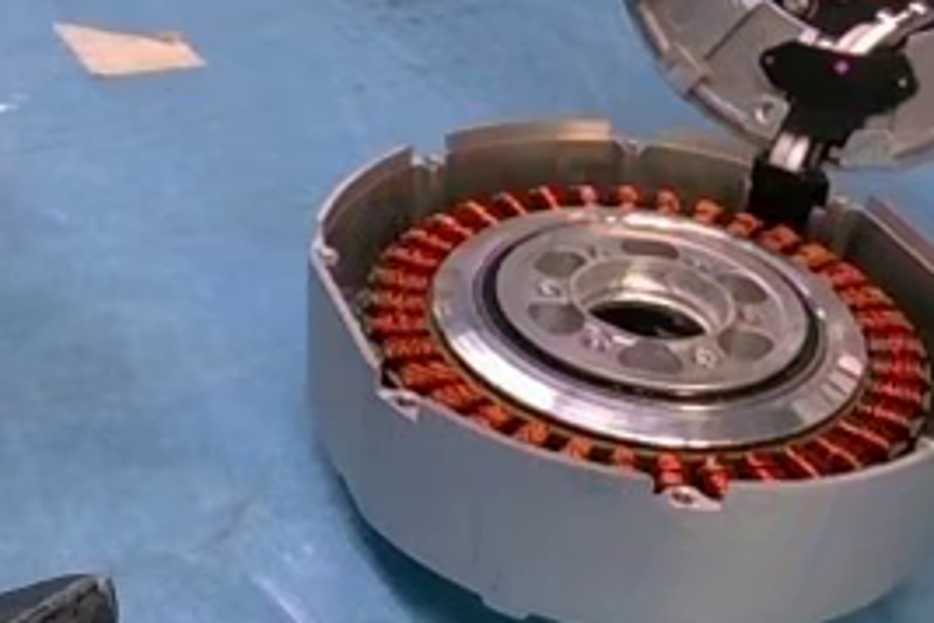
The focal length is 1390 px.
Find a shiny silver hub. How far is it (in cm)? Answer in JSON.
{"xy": [634, 327], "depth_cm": 20.2}
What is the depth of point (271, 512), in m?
0.201
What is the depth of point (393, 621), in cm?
18.6
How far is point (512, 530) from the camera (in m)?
0.170
